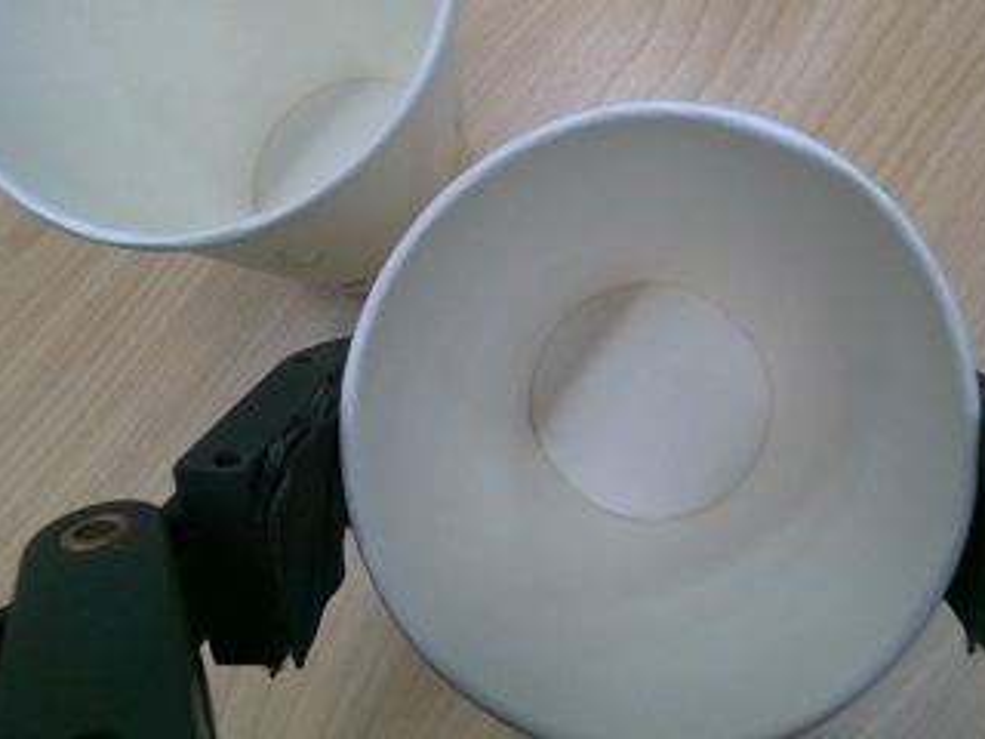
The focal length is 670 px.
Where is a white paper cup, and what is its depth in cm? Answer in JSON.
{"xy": [660, 407], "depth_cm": 13.4}
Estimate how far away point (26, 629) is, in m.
0.053
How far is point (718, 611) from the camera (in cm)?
9.0
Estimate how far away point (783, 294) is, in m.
0.101
